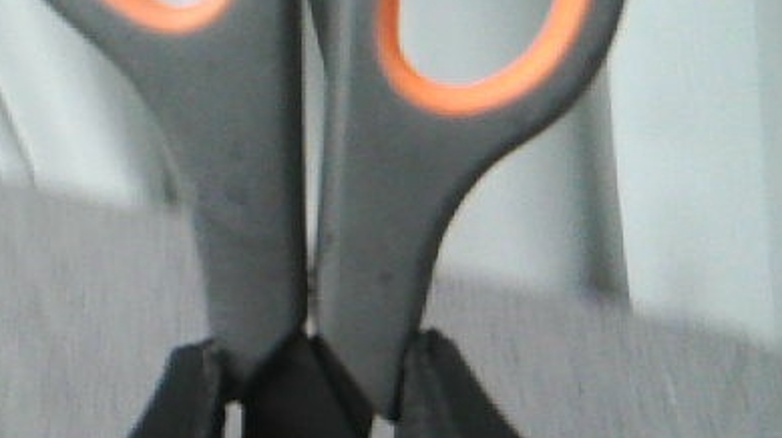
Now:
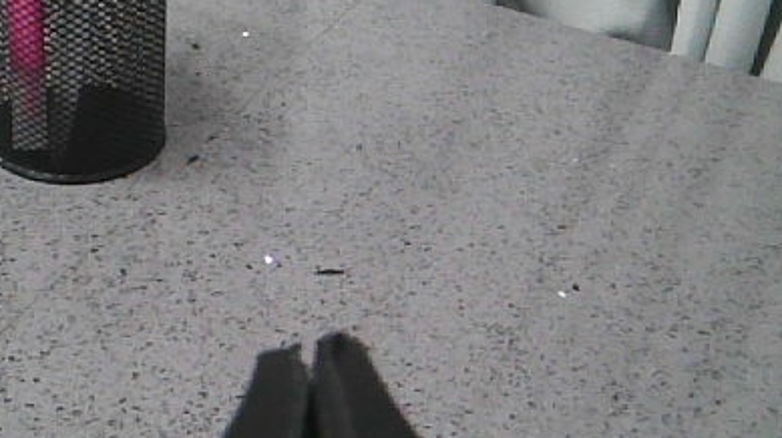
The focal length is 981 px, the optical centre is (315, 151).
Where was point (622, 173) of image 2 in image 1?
out of view
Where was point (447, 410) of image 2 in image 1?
out of view
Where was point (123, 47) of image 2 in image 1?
out of view
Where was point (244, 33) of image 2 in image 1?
out of view
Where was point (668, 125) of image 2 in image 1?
out of view
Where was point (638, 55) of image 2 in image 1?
out of view
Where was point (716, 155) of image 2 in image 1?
out of view
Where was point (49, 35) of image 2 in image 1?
out of view
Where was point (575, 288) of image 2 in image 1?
out of view
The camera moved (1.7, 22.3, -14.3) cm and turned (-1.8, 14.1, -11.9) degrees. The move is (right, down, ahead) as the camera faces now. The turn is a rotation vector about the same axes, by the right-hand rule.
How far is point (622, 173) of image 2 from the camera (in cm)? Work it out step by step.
In image 1: out of view, so can't triangulate
Depth ~ 48.8 cm
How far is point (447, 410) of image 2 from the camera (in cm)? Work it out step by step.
In image 1: out of view, so can't triangulate
Depth ~ 34.5 cm
